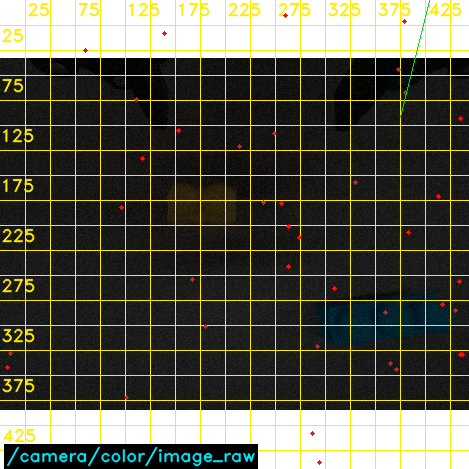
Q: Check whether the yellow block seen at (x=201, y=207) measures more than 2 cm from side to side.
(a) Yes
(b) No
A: a
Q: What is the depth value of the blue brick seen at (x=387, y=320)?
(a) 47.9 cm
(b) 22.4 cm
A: b
